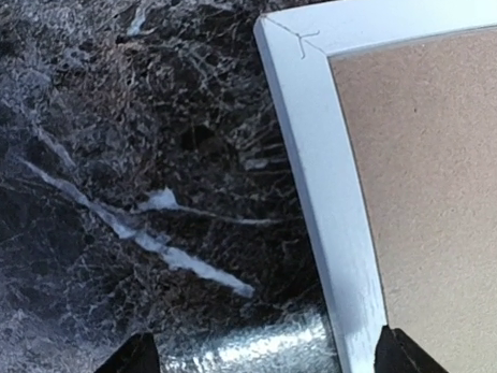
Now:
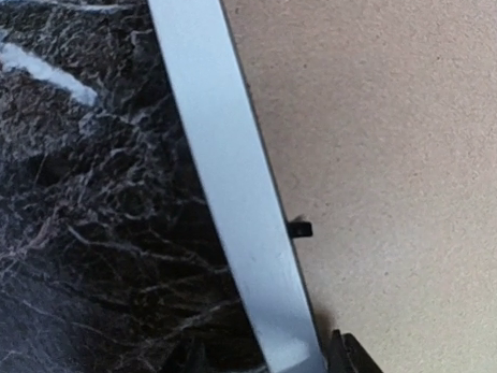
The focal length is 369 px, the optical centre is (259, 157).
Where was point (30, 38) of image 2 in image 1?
[193, 244]
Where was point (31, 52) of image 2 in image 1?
[195, 256]
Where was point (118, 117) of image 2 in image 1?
[271, 305]
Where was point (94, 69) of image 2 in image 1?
[252, 271]
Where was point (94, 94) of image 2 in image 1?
[253, 289]
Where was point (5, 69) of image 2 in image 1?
[172, 268]
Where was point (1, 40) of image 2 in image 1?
[164, 244]
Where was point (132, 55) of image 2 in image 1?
[283, 260]
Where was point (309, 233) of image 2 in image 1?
moved
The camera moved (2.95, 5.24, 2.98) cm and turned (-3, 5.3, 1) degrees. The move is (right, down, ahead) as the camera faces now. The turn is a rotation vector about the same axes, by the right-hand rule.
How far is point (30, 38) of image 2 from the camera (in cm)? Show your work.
Match in image 1: (193, 244)
Lens distortion: too large to triangulate
Estimated depth ≈ 8.0 cm
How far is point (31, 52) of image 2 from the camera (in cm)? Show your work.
Match in image 1: (195, 256)
Lens distortion: too large to triangulate
Estimated depth ≈ 8.0 cm
